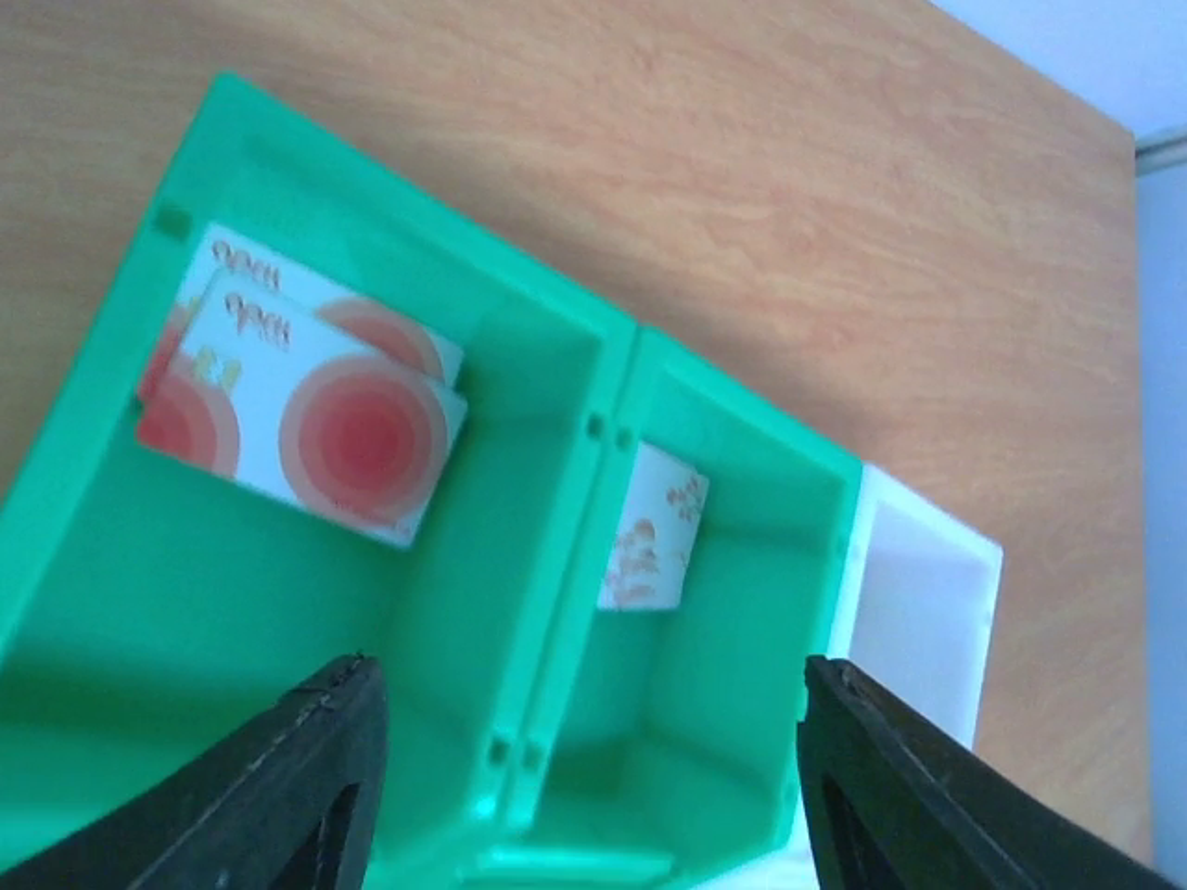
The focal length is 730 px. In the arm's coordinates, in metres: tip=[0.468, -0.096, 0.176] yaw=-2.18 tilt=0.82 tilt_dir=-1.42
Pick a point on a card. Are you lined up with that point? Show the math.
Card: pixel (269, 399)
Where the gripper would land if lowered vertically: (270, 577)
Gap right in the image: about -0.006 m
Gap up in the image: about 0.053 m
Image right, in the arm's axes = (cos(yaw), sin(yaw)) = (cos(-2.18), sin(-2.18)) = (-0.572, -0.820)
Image up, in the arm's axes = (-sin(yaw), cos(yaw)) = (0.820, -0.572)
Move = gap right * image right + gap up * image up = -0.006 * (-0.572, -0.820) + 0.053 * (0.820, -0.572) = (0.047, -0.025) m
New position = tip + move = (0.468, -0.096) + (0.047, -0.025) = (0.515, -0.121) m
Distance to move = sqrt(0.047^2 + (-0.025)^2) = 0.053 m
Lined up (within 0.02 m)? 0.053 >= 0.02, so no
